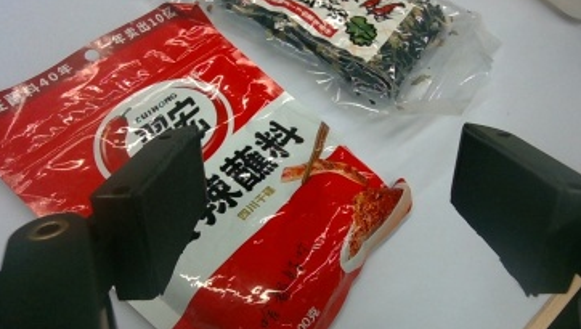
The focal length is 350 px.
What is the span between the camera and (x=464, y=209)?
0.319ft

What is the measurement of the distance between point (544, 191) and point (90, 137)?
21.1 centimetres

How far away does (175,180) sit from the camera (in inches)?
3.51

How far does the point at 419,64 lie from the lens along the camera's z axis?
0.862 ft

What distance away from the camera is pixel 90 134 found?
20.1 centimetres

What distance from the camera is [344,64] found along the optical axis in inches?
9.69

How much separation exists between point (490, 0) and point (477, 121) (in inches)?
6.83

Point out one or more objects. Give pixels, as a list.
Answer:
- red seasoning packet [209, 186]

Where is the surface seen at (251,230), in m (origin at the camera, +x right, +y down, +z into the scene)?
(-0.020, 0.034, 0.181)

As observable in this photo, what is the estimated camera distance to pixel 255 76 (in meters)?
0.245

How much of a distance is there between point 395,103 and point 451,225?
89 mm

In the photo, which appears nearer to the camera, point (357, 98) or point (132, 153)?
point (132, 153)

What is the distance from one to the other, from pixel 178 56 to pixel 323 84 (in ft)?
0.327

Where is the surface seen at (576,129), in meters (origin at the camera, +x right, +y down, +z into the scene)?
(0.236, -0.029, 0.272)

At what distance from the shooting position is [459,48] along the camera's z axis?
0.903ft

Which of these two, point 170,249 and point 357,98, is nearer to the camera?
point 170,249

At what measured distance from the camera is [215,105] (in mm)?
229

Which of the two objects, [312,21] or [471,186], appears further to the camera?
[312,21]
